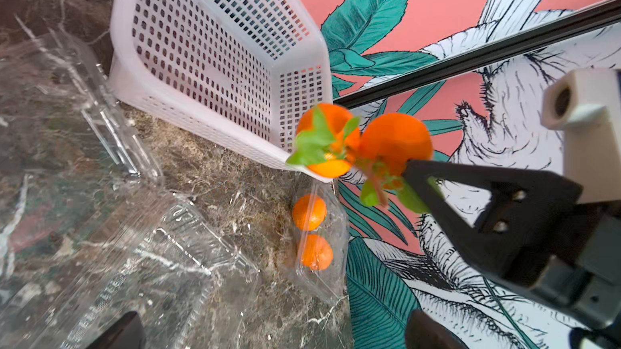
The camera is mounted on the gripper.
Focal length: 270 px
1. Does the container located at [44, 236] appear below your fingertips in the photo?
no
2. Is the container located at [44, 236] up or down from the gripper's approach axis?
down
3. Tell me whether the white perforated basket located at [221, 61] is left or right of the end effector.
left
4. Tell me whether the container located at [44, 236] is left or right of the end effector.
left
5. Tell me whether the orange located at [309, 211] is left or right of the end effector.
right
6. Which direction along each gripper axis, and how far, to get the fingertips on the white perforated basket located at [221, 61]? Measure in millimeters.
75 mm to the left, then 44 mm up, then 368 mm forward
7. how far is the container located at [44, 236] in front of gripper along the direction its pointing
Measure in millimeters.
105 mm
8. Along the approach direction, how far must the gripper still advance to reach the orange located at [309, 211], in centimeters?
30.8 cm
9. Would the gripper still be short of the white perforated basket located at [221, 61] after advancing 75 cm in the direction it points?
no
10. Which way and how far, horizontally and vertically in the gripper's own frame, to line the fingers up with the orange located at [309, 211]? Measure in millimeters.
62 mm to the right, then 168 mm down
